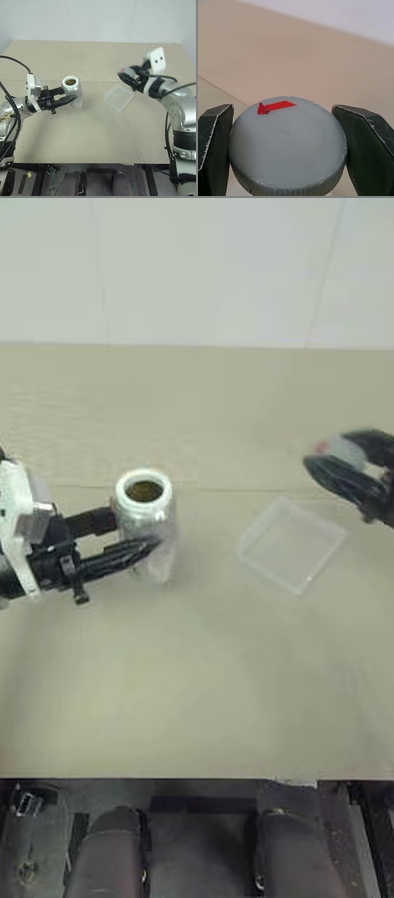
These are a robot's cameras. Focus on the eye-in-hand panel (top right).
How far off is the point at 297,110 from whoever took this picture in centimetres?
9.8 cm or so.
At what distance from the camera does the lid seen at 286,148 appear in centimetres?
Approximately 8.2 cm.
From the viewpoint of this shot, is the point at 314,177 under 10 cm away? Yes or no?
Yes
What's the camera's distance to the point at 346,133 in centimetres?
I'd say 9.1 cm.
